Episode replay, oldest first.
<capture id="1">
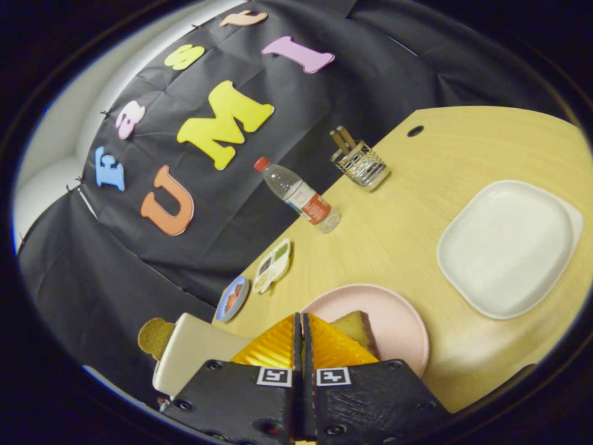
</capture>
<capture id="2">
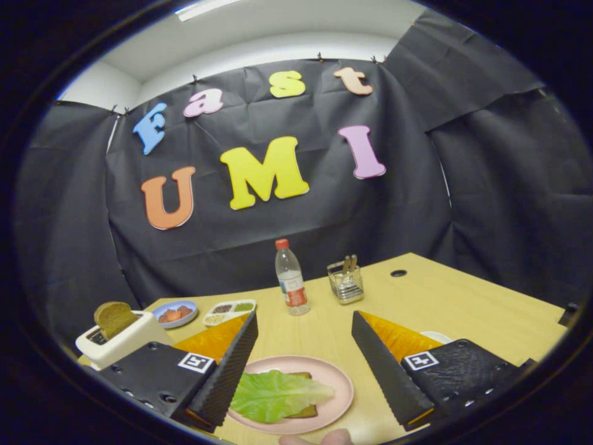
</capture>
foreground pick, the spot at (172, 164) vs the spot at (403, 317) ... spot at (403, 317)
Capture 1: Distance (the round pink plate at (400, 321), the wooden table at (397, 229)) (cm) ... 17.0
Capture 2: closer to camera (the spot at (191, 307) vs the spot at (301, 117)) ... spot at (191, 307)
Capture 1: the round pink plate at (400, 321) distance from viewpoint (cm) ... 15.7
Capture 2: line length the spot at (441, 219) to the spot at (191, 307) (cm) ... 120.8
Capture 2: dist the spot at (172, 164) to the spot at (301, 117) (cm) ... 69.5
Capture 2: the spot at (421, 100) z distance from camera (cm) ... 73.0
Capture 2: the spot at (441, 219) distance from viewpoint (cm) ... 83.8
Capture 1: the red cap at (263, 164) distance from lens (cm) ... 38.7
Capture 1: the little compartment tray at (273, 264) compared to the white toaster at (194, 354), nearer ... white toaster
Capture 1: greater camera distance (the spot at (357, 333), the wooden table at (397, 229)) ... wooden table at (397, 229)
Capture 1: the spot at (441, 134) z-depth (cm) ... 33.4
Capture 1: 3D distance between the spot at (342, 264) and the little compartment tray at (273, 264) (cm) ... 26.7
